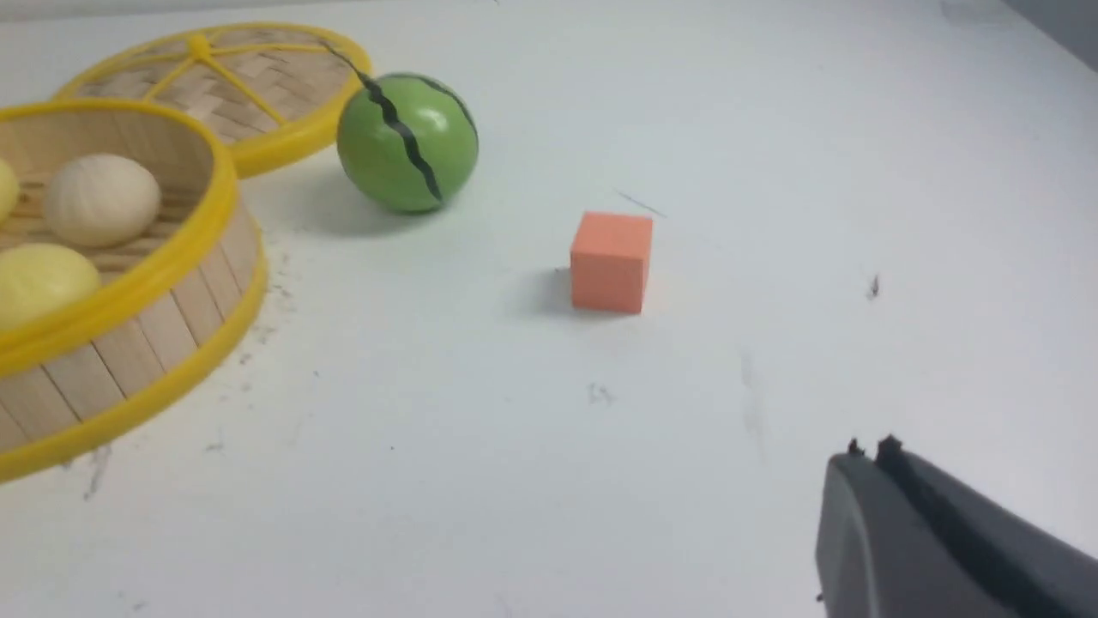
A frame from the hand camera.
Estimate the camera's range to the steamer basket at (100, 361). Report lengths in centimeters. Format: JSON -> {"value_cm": 30.8}
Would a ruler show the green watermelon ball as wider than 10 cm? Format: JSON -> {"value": false}
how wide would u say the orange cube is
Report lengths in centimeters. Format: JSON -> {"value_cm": 3.5}
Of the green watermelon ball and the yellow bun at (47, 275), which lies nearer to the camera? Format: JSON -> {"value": "yellow bun"}
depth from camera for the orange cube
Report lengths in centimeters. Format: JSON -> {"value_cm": 34.8}
